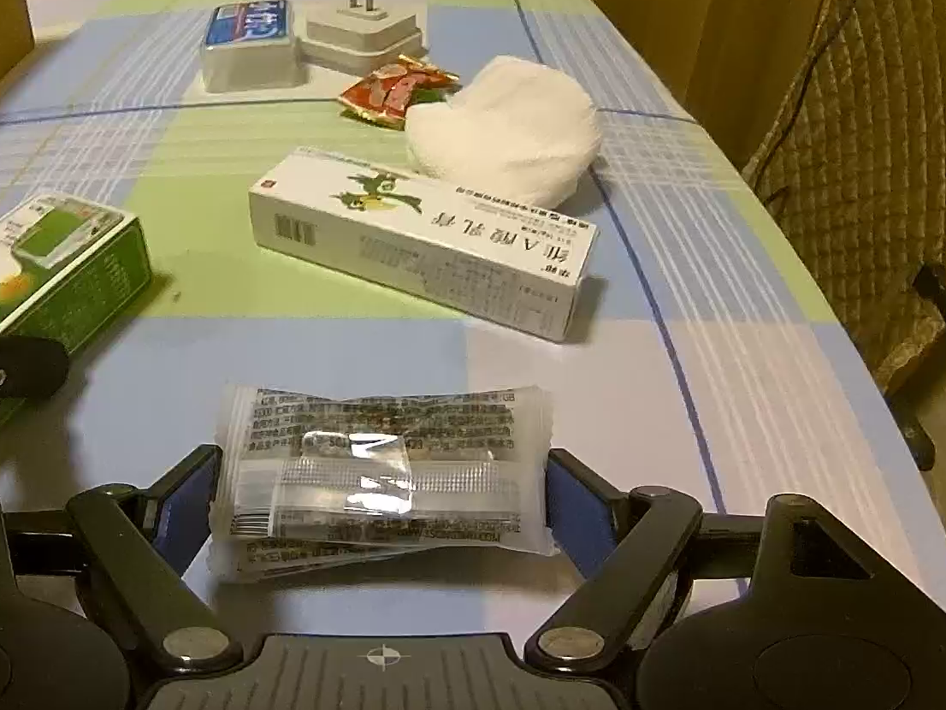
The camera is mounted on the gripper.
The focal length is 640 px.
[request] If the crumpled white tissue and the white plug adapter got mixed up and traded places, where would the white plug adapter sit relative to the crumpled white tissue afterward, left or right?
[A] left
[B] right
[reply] B
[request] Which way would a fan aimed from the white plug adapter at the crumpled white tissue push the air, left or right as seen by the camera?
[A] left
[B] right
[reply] B
